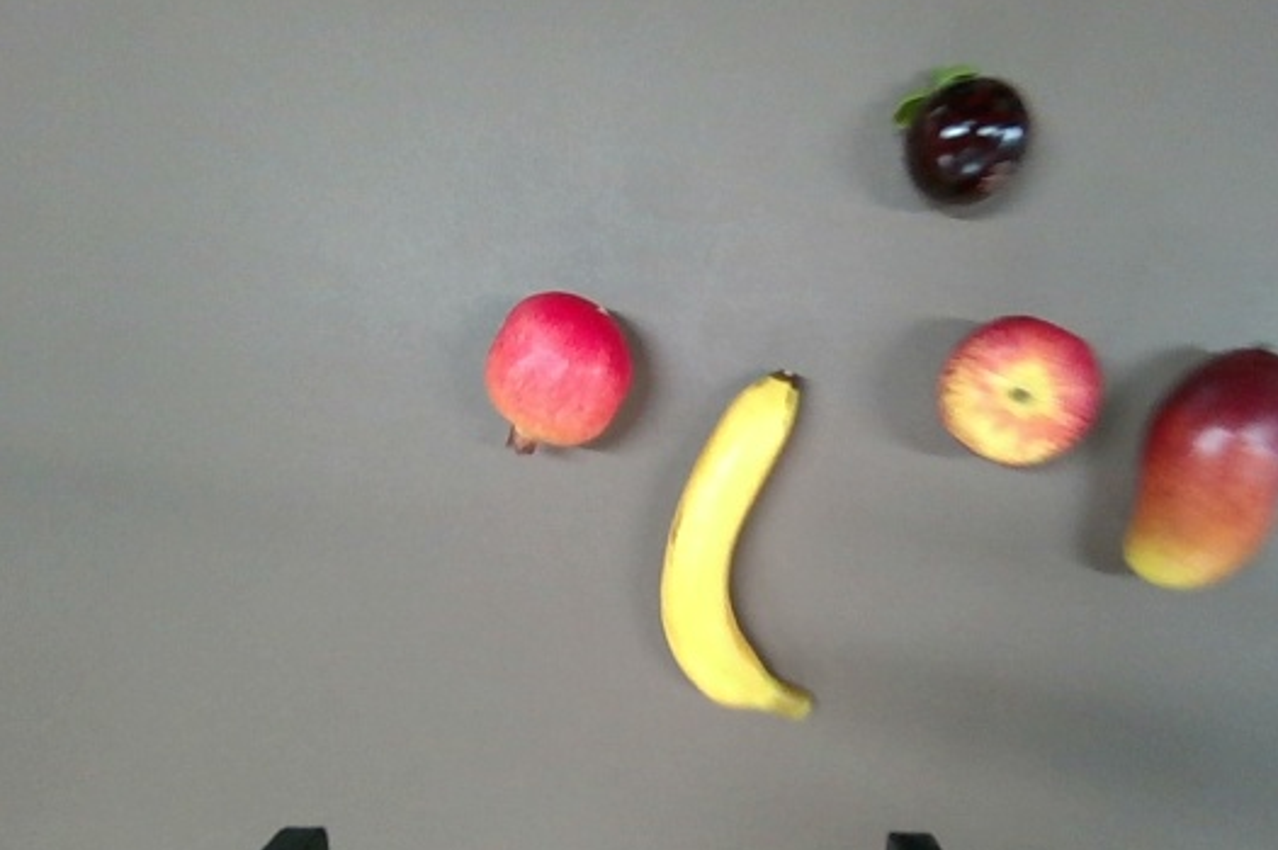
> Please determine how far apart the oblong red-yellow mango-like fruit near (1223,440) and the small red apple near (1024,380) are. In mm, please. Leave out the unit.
96
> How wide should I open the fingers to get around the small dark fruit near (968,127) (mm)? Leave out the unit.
58
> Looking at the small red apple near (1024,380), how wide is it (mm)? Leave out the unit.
73
